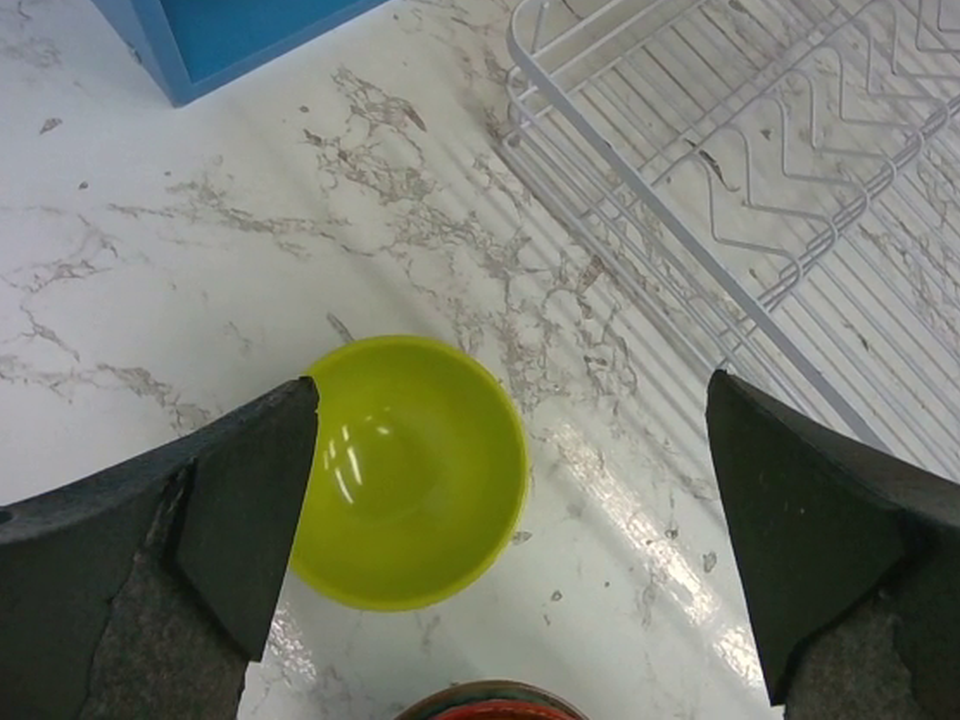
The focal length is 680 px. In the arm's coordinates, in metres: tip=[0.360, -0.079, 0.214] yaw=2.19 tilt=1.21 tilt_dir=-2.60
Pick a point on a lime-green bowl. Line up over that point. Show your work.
Lime-green bowl: pixel (416, 486)
Going straight down, the gripper lands at: (442, 469)
Error right in the image ≈ -0.011 m
Error up in the image ≈ -0.007 m
Image right, in the arm's axes = (cos(yaw), sin(yaw)) = (cos(2.19), sin(2.19)) = (-0.580, 0.814)
Image up, in the arm's axes = (-sin(yaw), cos(yaw)) = (-0.814, -0.580)
Move = error right · image right + error up · image up = -0.011 · (-0.580, 0.814) + (-0.007) · (-0.814, -0.580) = (0.012, -0.005) m
Goal = tip + move = (0.360, -0.079) + (0.012, -0.005) = (0.372, -0.084) m
Distance to move = √(0.012² + (-0.005)²) = 0.013 m
Lined up before moving (within 0.02 m)? 0.013 < 0.02, so yes
